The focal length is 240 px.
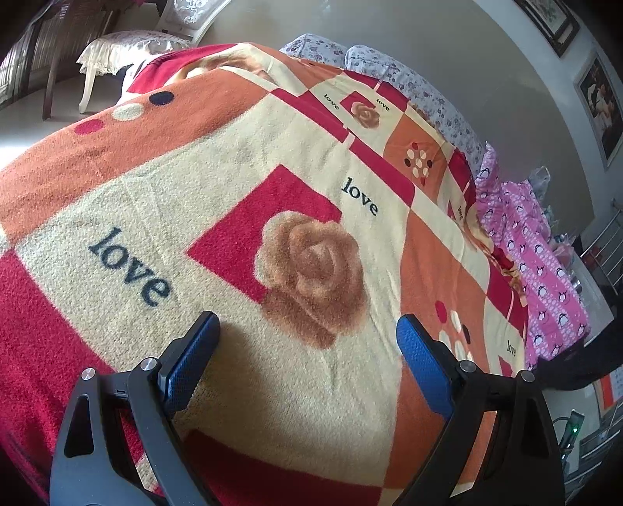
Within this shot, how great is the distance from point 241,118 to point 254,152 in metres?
0.06

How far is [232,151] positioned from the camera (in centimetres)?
21.8

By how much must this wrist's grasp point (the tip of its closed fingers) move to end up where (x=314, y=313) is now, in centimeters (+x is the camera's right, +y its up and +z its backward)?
(0.4, -0.5, -2.9)

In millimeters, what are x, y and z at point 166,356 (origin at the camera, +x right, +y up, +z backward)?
(-53, -38, -72)

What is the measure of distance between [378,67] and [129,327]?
110.6 centimetres

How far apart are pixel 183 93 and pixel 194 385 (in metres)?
0.30

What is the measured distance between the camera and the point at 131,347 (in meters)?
0.08

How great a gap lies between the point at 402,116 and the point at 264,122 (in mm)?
684

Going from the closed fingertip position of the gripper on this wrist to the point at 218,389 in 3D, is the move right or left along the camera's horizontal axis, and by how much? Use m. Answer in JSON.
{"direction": "left", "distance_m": 0.043}

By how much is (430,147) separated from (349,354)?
0.84 metres

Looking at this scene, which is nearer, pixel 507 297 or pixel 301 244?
pixel 301 244

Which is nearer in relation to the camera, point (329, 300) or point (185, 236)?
point (185, 236)

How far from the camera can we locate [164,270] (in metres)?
0.12

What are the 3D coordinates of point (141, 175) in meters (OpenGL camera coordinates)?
(-0.125, 0.059, -0.140)

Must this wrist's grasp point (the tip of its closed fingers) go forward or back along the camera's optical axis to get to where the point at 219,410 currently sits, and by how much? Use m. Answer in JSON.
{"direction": "back", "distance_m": 0.041}

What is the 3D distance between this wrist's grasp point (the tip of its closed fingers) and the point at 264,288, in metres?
0.04

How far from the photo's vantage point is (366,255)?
9.53 inches

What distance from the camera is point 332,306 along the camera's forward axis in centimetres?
17.4

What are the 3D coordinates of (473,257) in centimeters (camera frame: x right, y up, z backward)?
(30.9, -0.7, -37.3)

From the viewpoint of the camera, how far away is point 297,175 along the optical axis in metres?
0.25

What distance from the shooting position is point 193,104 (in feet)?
0.71

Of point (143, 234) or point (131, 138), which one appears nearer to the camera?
point (143, 234)

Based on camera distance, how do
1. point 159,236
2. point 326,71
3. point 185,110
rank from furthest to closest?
1. point 326,71
2. point 185,110
3. point 159,236

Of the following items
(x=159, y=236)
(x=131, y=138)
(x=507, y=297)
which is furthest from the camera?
(x=507, y=297)

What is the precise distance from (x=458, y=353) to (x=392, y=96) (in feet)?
2.91

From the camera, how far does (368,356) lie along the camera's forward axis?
0.16m

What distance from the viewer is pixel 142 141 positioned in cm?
15.7
